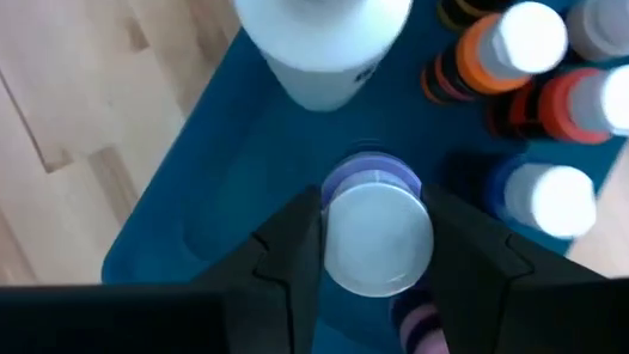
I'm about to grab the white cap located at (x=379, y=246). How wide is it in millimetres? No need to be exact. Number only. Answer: 24
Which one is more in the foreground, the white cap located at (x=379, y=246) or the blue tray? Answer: white cap
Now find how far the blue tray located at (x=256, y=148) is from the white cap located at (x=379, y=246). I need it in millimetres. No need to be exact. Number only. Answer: 162
